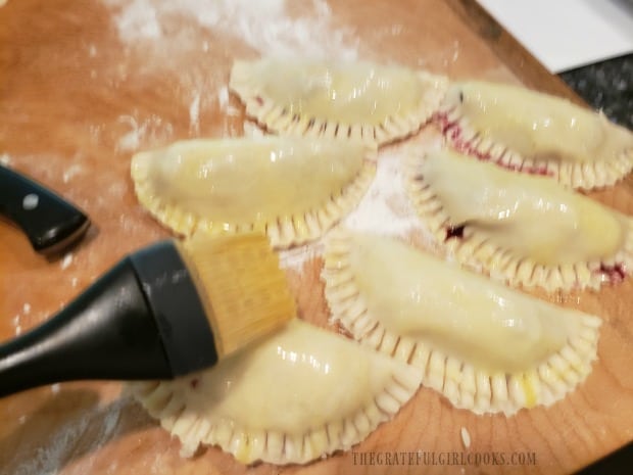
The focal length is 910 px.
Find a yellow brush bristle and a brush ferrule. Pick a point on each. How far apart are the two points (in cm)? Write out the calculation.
Yellow brush bristle: at (239, 287), depth ≈ 33.7 cm
Brush ferrule: at (176, 307), depth ≈ 31.4 cm
Gap across the image ≈ 2.1 cm
Depth gap = 33.7 - 31.4 = 2.3 cm
Total distance = √(gap across the image² + depth gap²) = √(2.1² + 2.3²) = 3.1 cm
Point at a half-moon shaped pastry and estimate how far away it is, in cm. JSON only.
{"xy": [284, 397], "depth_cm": 35.7}
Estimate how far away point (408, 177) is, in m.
0.436
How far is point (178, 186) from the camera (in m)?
0.416
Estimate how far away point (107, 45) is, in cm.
48.1
